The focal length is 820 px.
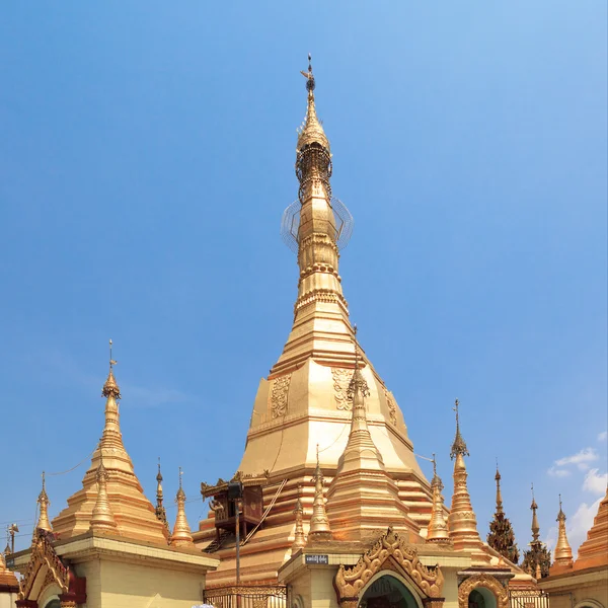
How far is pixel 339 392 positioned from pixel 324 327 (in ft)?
14.0

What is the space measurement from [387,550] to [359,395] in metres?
5.38

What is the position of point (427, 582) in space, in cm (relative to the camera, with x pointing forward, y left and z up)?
(1875, -282, -637)

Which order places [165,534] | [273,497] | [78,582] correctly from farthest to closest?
[273,497]
[165,534]
[78,582]

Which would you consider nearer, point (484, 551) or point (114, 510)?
point (114, 510)

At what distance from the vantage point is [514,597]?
80.5 ft

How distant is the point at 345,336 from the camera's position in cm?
3666

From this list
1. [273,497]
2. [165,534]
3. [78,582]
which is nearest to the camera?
[78,582]

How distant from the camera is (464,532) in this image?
26.6m

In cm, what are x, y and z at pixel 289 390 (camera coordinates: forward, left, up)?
(3450, 62, -365)

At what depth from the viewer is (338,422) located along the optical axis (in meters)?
32.6

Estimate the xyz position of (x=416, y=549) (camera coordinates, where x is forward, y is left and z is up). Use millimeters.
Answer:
(18969, -2617, -5692)

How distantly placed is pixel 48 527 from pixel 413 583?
1183cm

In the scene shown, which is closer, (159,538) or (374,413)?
(159,538)

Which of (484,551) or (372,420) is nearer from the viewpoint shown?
(484,551)

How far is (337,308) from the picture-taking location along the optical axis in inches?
1508

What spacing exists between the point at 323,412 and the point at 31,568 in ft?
46.9

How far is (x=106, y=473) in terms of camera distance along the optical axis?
22266 mm

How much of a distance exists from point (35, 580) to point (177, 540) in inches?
166

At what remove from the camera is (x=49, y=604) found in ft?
68.2

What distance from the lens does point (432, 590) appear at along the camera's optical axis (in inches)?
738

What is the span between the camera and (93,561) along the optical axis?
19.4 m

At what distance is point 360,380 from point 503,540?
21.1 meters
